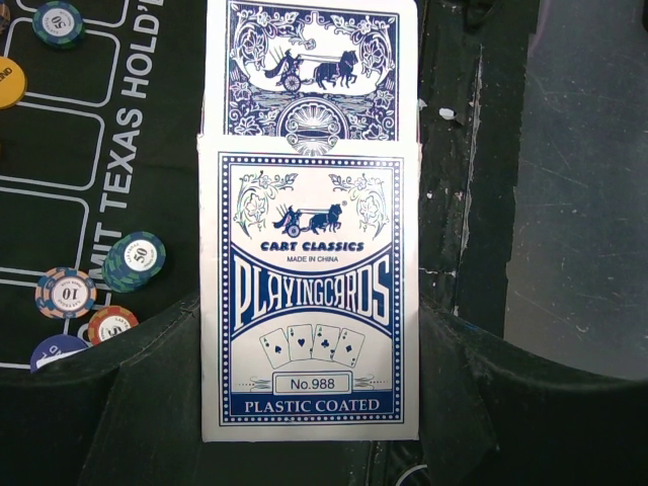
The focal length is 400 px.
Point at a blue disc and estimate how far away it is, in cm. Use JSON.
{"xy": [57, 344], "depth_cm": 33.3}
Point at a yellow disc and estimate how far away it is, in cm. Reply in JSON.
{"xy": [16, 86], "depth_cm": 34.7}
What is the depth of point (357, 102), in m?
0.113
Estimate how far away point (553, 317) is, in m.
0.412
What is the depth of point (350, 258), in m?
0.113
